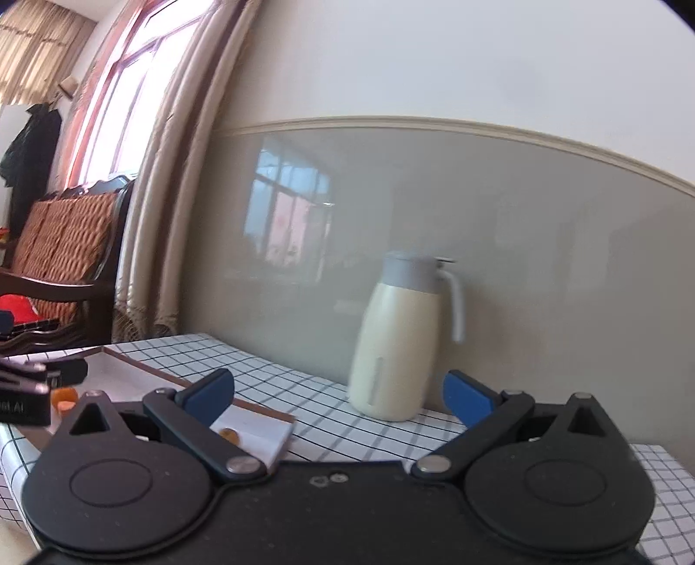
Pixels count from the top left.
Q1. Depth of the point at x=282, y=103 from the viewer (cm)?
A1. It's roughly 72.6 centimeters from the lens.

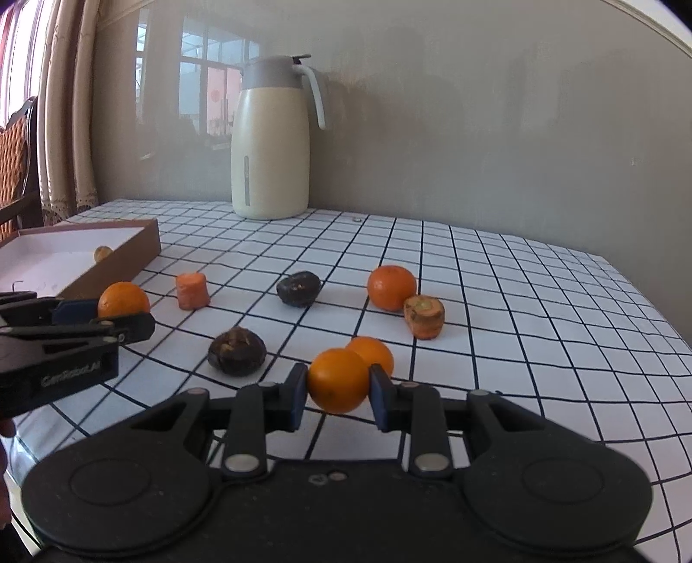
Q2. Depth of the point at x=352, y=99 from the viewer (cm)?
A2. It's roughly 48.3 centimeters from the lens.

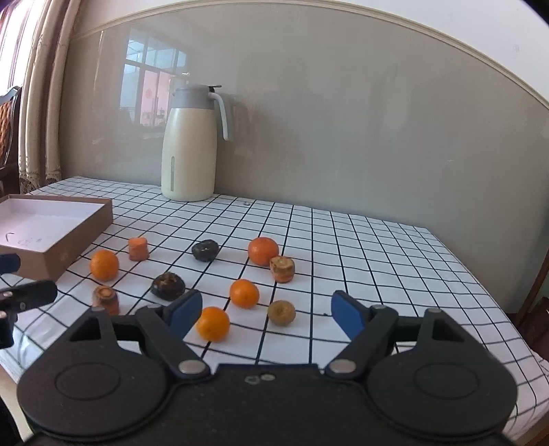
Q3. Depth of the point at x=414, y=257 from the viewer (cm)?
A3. It's roughly 43.4 centimeters from the lens.

